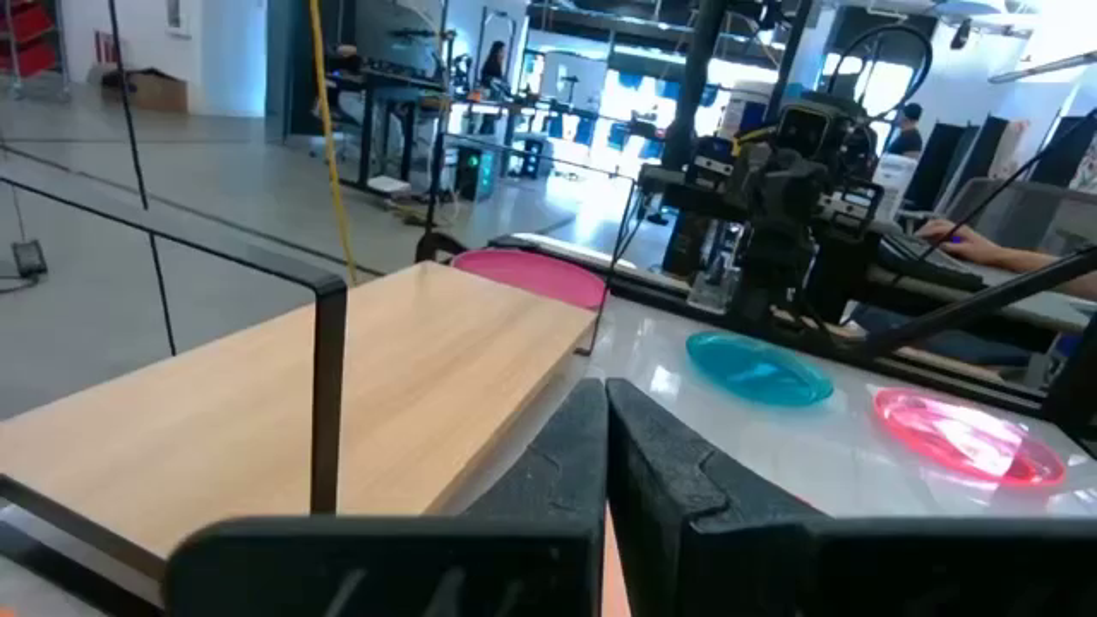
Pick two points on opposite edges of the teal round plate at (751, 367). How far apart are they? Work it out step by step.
True span: about 15.3 cm
Edges: (688, 348), (830, 395)
Apparent span = sqrt((830 - 688)^2 + (395 - 348)^2) = 150 px
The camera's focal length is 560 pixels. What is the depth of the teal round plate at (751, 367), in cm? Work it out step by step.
Distance = focal length * true span / apparent span = 560 * 15.3 / 150 = 57.1 cm
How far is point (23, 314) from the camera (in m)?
2.023
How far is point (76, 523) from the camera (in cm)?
24.0
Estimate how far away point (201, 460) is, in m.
0.277
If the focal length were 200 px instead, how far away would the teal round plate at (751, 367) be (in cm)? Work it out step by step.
Distance = focal length * true span / apparent span = 200 * 15.3 / 150 = 20.4 cm
